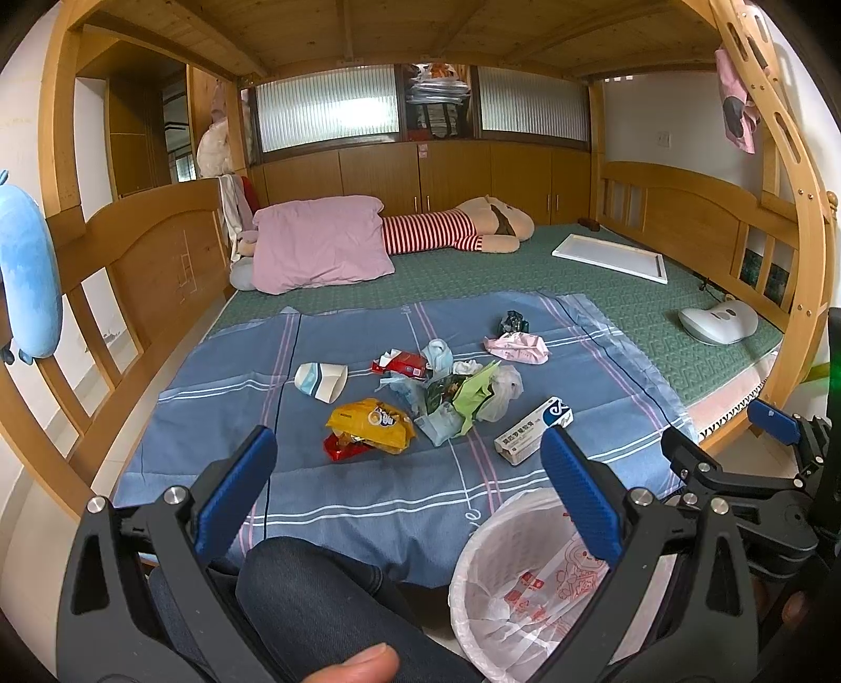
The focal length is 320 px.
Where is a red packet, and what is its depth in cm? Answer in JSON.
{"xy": [402, 363], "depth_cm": 60.5}
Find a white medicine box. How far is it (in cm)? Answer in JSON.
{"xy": [534, 430], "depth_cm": 44.6}
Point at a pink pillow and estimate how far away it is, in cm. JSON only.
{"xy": [321, 245], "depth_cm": 108.1}
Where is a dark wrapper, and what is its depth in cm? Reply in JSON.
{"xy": [513, 321], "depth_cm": 67.8}
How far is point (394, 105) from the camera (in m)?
1.350
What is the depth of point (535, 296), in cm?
84.5
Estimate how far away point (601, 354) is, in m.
0.623
